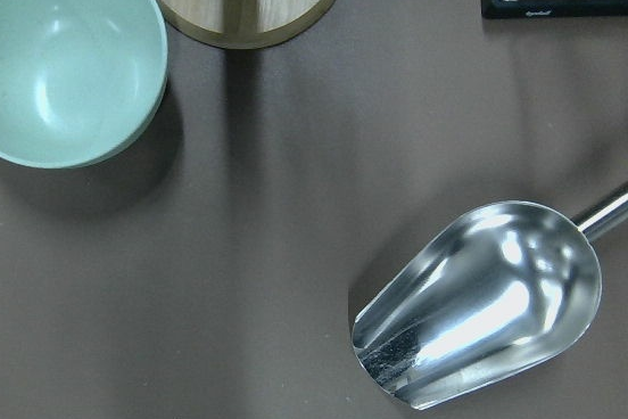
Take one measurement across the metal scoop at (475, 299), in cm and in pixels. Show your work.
Physical size ≈ 15.1 cm
Opposite edges: (356, 353), (592, 248)
Size in the image = √((592 - 356)² + (353 - 248)²) = 258 px
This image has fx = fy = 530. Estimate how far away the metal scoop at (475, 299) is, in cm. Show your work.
Depth = focal length × physical size / size in the image = 530 × 15.1 / 258 = 31.0 cm
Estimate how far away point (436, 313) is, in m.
0.328
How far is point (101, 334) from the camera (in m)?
0.353
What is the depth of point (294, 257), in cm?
35.1
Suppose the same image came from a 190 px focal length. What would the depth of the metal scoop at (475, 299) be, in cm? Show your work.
Depth = focal length × physical size / size in the image = 190 × 15.1 / 258 = 11.1 cm
